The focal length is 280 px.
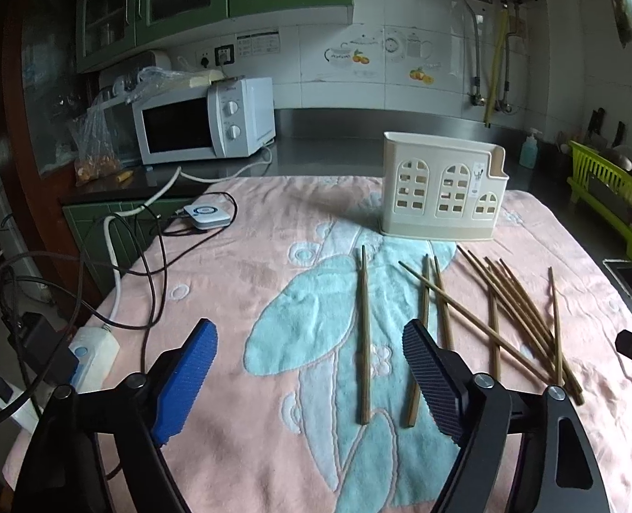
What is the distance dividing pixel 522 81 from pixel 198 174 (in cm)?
131.5

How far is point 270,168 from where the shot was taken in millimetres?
725

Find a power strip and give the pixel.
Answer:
(92, 355)

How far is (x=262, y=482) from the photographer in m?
0.152

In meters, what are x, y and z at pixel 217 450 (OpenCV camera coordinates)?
(-0.074, 0.149, 0.169)

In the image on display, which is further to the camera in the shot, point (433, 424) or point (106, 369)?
point (106, 369)

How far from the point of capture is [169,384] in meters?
0.071

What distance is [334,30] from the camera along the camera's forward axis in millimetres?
825

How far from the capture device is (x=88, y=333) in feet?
0.716

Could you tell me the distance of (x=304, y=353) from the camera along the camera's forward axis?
9.92 inches

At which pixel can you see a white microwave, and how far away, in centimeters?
(202,120), 74.5 centimeters

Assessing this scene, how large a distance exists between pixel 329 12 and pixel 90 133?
3.222ft

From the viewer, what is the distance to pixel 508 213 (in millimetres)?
470

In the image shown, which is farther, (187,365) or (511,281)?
(511,281)

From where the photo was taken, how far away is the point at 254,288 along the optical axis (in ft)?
1.066

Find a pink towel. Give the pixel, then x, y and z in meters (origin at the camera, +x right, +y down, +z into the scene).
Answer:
(216,281), at (-0.122, 0.031, 0.334)

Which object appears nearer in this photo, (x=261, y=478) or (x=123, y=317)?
(x=261, y=478)

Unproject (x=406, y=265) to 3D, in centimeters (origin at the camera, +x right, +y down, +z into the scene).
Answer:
(11.1, 1.2, 33.6)

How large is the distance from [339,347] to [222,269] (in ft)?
0.609

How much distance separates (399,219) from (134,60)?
1.188m

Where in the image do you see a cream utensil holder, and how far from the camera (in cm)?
(441,189), 35.7 cm
